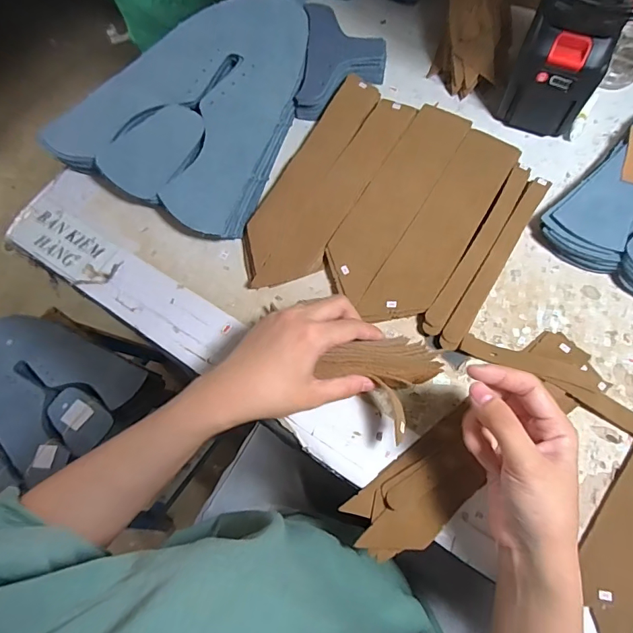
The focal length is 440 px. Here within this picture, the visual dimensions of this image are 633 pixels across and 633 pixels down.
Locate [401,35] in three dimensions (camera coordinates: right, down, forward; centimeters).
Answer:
(10.1, -33.1, 50.6)

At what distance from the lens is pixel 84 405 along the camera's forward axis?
70.6 cm

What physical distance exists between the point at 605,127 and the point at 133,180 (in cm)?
48.9

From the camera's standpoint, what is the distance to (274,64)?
466 mm

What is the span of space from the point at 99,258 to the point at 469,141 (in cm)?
38.4

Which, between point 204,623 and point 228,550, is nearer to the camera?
point 204,623

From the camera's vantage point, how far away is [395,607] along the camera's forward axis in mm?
323

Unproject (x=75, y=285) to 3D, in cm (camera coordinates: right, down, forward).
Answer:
(-22.4, -2.9, 41.9)

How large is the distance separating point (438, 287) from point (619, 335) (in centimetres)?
16.6

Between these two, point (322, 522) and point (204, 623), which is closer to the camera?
point (204, 623)

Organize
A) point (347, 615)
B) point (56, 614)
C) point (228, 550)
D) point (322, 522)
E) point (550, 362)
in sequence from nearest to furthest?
1. point (56, 614)
2. point (228, 550)
3. point (347, 615)
4. point (550, 362)
5. point (322, 522)

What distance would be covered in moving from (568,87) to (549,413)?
305mm

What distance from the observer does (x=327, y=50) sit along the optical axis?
0.465 metres

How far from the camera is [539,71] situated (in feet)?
1.266

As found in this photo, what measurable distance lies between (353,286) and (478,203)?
0.486 ft

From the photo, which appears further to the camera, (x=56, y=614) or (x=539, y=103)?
(x=539, y=103)

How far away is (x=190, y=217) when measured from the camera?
1.348 ft

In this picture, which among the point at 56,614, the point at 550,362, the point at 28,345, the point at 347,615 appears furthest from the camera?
the point at 28,345

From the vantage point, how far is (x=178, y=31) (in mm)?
484

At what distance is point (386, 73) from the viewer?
19.23 inches

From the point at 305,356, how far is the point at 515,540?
6.88 inches

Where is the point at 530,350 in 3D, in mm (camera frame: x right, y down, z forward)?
(187, 30, 373)

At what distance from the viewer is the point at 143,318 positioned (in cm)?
40.8
